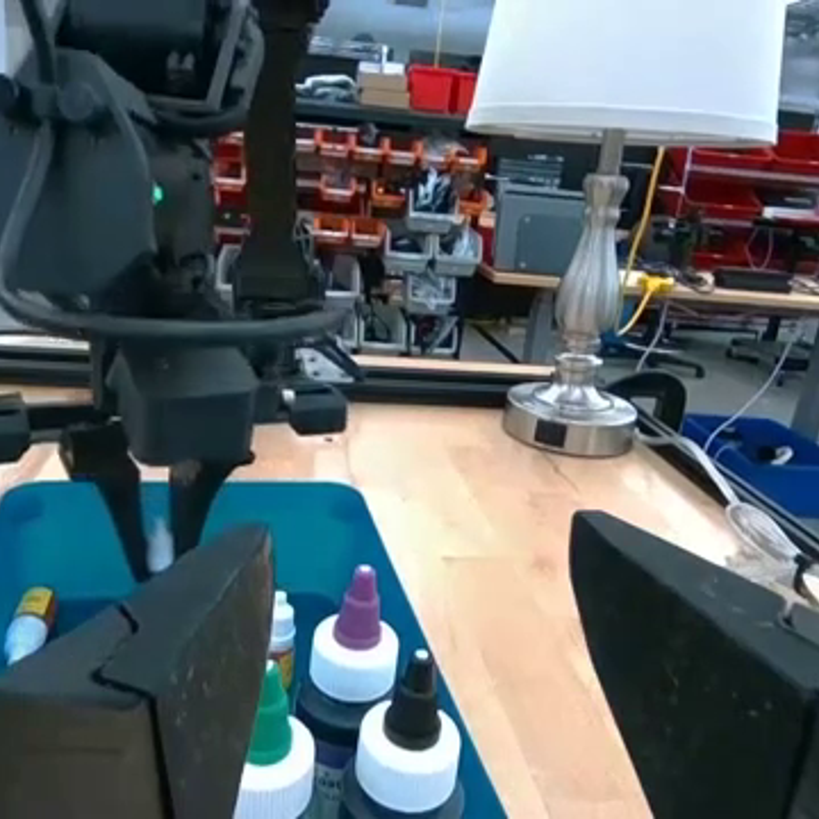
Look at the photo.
### Which way is the small bottle at (28,629) from the gripper, left or right? Return JSON.
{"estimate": "left"}

### Tell me the gap between the fingertips and the white cap at (408,776). Answer in inches. Return JSON.
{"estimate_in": 4}

### Say whether I should move up or down, in my camera's view, to point at the small bottle at (28,629). Return JSON.
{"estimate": "down"}

### how much further does the gripper need to advance to be level with the small bottle at (28,629)
Answer in inches. Return JSON.
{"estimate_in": 8}

